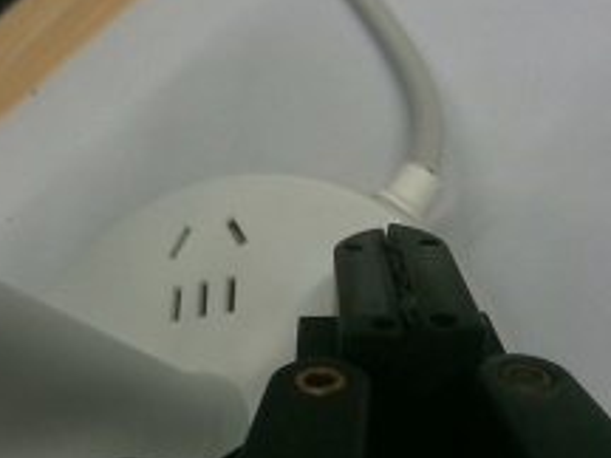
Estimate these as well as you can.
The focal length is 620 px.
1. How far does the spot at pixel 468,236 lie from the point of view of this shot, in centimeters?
14.5 cm, roughly.
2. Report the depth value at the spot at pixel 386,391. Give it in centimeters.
Somewhere near 7.8 cm.
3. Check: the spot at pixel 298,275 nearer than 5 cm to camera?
No.
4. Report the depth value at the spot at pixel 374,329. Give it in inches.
Somewhere near 3.1 in.
